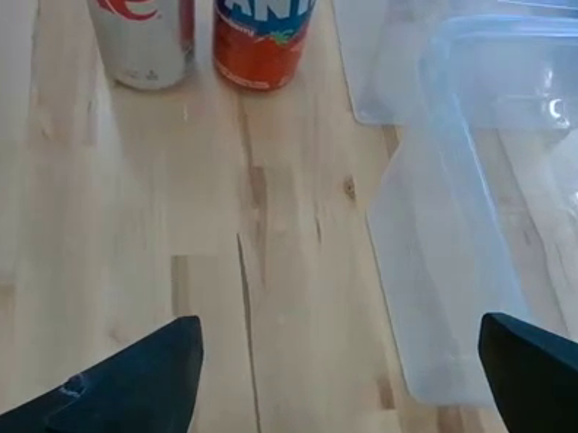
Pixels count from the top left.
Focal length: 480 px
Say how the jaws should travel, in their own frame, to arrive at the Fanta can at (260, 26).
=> 1.6 inches to the left, 3.5 inches up and 9.0 inches forward
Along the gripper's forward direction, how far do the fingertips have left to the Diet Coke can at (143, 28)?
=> 8.5 inches
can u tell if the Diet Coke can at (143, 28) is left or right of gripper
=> Left
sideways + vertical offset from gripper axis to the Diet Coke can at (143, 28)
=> 4.3 inches to the left and 3.4 inches up
